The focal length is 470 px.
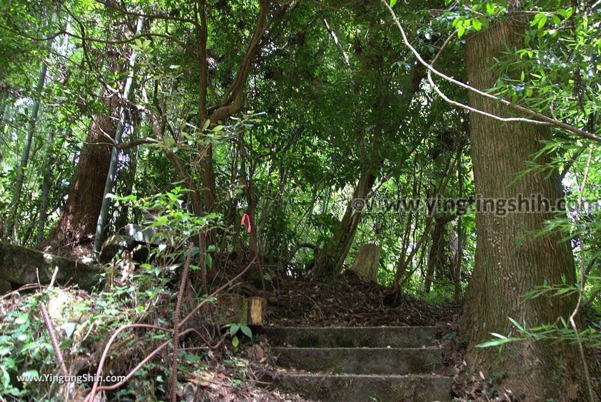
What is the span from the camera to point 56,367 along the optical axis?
6.78 ft

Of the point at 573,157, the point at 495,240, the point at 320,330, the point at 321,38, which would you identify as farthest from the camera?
the point at 321,38

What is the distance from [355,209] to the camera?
4.94 metres

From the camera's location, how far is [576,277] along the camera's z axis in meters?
3.03

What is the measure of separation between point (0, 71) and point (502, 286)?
15.3 ft

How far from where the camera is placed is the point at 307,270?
4844 mm

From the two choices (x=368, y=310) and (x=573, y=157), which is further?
(x=368, y=310)

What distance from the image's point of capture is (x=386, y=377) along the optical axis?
118 inches

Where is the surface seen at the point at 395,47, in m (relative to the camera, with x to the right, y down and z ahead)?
(0.90, -1.45, 4.42)

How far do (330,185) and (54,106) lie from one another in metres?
2.63

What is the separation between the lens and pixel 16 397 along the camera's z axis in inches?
80.1

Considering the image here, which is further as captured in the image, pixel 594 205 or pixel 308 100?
pixel 308 100

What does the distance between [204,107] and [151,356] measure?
92.1 inches

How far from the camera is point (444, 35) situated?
386 centimetres

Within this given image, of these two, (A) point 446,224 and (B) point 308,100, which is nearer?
(B) point 308,100

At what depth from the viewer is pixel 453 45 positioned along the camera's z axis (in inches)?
154

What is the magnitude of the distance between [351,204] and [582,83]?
2.86m

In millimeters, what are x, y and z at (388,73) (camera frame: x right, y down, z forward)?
(848, -1234, 4512)

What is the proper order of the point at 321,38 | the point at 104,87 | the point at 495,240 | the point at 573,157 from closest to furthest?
the point at 573,157, the point at 495,240, the point at 104,87, the point at 321,38

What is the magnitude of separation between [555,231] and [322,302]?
240cm

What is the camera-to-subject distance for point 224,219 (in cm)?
430

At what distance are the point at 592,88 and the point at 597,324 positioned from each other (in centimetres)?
164

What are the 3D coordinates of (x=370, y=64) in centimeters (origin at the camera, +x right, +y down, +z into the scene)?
(67, -132, 451)
